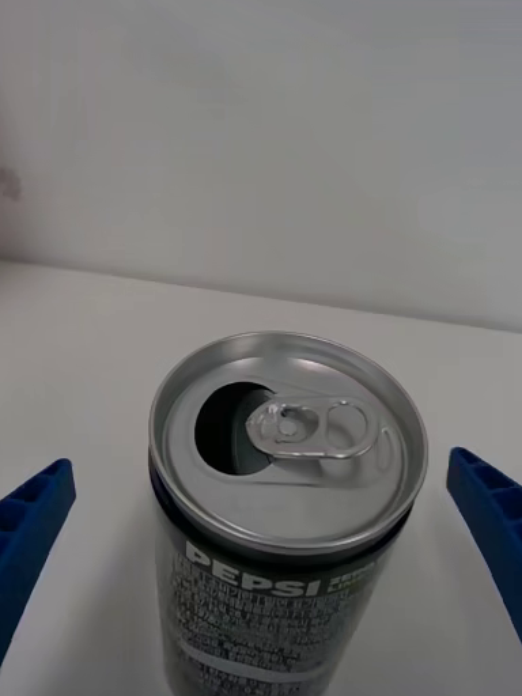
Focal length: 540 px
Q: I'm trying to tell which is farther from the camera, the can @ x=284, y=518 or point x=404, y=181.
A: point x=404, y=181
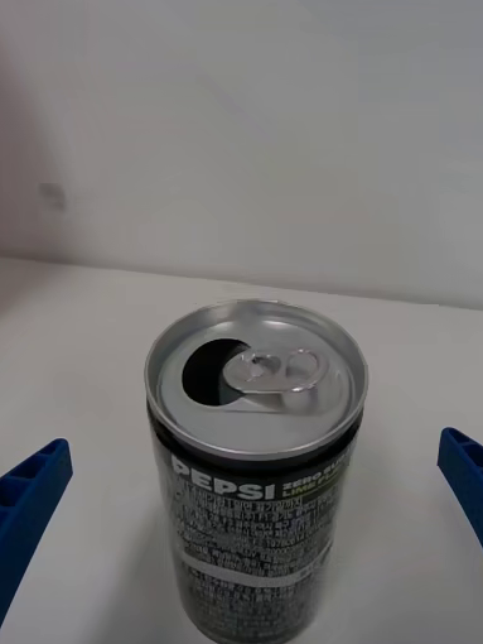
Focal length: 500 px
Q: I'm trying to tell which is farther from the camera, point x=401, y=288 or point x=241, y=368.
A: point x=401, y=288
